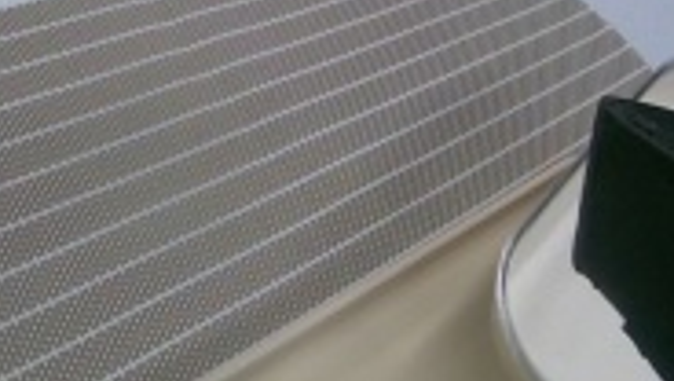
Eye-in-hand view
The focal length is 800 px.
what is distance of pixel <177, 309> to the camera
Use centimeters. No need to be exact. 23 centimeters
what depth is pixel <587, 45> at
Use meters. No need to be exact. 0.40 meters
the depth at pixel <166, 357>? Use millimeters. 221 millimeters
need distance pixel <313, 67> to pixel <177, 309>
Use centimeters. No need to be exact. 12 centimeters
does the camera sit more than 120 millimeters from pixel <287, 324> yes
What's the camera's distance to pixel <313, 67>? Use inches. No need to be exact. 12 inches
